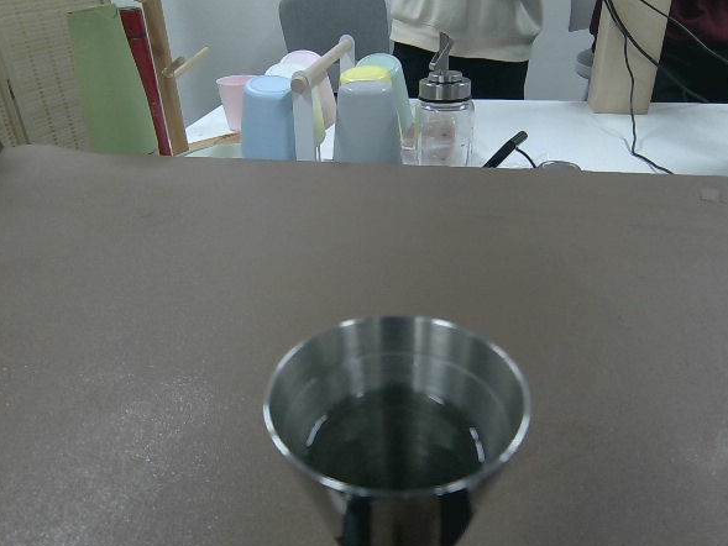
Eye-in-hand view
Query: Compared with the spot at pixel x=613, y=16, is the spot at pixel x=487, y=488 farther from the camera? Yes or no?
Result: No
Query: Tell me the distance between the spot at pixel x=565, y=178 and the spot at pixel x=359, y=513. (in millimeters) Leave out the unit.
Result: 458
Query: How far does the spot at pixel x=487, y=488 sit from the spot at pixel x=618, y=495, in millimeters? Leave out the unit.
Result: 151
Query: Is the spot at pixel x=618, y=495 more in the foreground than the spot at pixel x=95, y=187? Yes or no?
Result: Yes
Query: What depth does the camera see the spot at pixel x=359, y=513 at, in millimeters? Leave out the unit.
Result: 92
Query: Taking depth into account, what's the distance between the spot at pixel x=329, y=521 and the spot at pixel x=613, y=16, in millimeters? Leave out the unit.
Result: 1079
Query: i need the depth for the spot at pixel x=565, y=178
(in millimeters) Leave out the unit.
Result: 498
